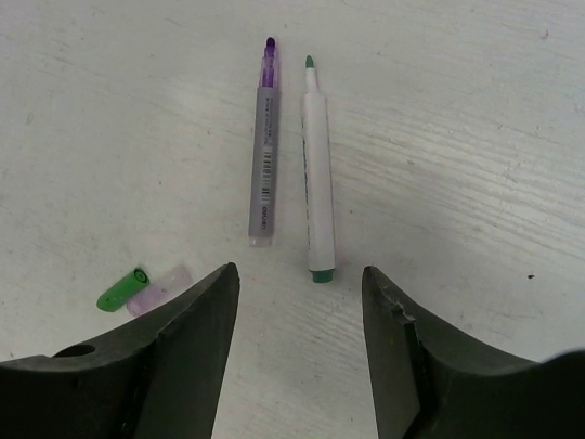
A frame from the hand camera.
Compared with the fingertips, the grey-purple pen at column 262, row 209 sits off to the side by 0.022 metres left.
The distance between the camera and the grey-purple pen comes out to 0.216 metres.
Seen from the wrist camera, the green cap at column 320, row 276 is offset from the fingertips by 0.008 metres right.
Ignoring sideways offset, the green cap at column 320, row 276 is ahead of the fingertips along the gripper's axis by 0.035 metres.
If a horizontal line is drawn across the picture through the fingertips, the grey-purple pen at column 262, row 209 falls above it.
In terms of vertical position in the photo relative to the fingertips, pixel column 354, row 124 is further up.
